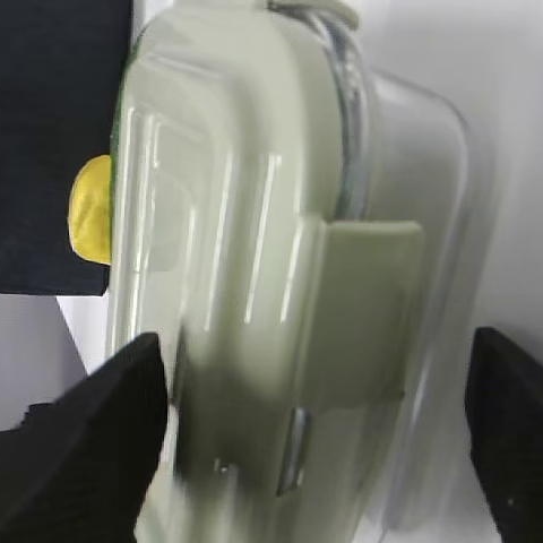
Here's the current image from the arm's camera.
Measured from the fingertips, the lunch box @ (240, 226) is 4 cm away.
